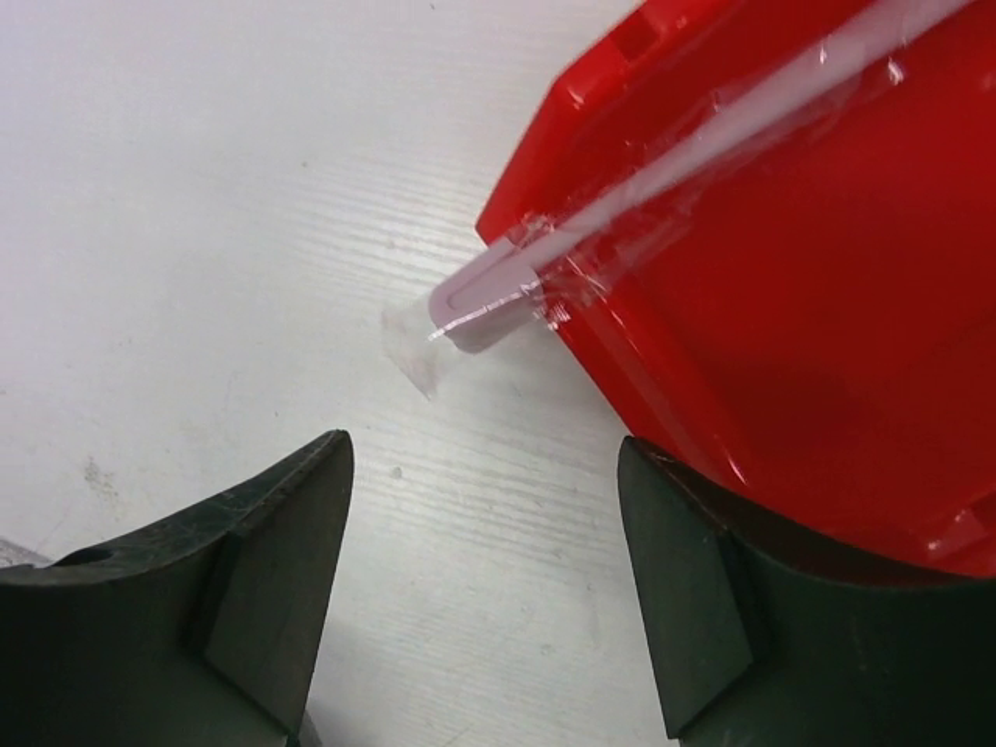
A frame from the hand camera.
From the camera, how far is the red plastic compartmented bin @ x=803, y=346?
(A) 2.9 cm (B) 9.9 cm (C) 5.3 cm (D) 18.4 cm
(D)
Left of the end effector or right of it, where's the red plastic compartmented bin?
(A) left (B) right
(B)
